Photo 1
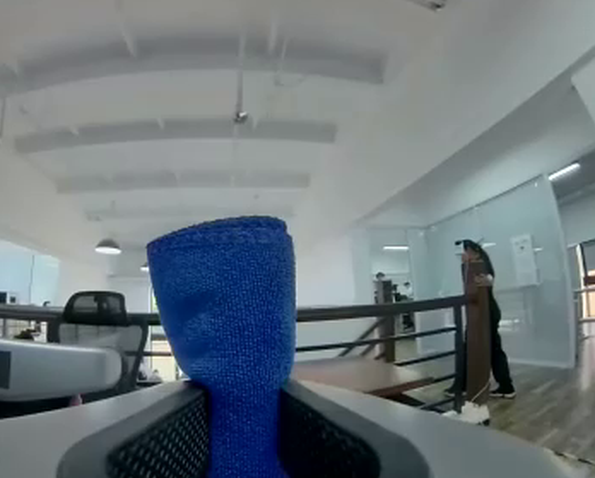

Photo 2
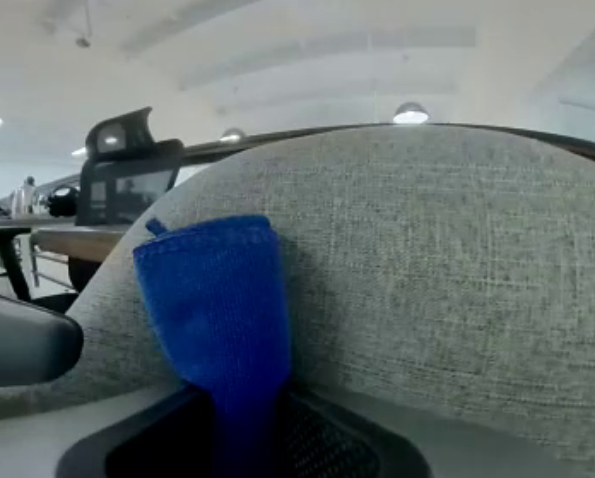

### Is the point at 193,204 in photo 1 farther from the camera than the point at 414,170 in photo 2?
Yes

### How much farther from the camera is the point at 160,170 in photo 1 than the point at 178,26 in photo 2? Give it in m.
1.33 m

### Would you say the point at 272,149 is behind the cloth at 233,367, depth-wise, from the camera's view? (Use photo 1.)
Yes

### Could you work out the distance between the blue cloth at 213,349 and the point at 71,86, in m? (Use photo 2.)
5.68 m

